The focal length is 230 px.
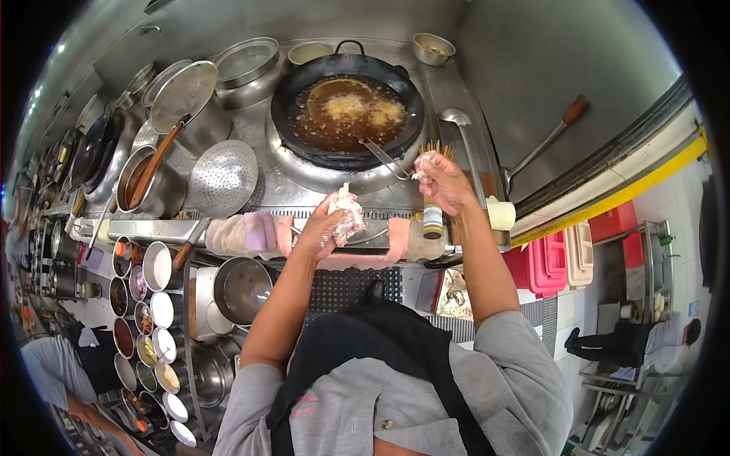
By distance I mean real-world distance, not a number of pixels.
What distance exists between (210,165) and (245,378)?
65.0cm

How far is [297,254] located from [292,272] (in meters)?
0.034

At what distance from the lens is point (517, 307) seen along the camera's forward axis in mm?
338

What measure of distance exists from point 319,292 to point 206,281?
0.663m

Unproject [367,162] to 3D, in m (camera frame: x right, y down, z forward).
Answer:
(0.018, -0.185, 0.595)

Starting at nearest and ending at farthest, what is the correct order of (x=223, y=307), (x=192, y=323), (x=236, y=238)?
(x=236, y=238)
(x=223, y=307)
(x=192, y=323)

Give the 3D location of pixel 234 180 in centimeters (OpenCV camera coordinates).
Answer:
(-40.8, -17.2, 66.4)

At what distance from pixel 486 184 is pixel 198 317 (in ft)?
4.922

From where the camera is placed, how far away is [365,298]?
4.238 feet

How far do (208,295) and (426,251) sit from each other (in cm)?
115.9

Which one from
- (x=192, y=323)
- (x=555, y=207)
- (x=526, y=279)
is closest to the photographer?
(x=555, y=207)

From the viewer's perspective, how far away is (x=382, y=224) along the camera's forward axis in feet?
2.061

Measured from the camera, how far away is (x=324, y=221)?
1.350 ft

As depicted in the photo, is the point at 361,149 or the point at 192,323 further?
the point at 192,323

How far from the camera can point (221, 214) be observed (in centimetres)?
61.4

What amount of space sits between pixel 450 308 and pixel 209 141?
4.029 ft

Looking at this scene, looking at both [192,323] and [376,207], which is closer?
[376,207]

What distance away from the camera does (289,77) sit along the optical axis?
60.6cm

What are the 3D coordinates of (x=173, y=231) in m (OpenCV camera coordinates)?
(-0.582, -0.007, 0.554)

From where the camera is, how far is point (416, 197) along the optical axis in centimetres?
70.0

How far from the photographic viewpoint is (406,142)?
605 mm

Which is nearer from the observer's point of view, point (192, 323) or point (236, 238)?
point (236, 238)

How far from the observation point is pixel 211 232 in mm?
577
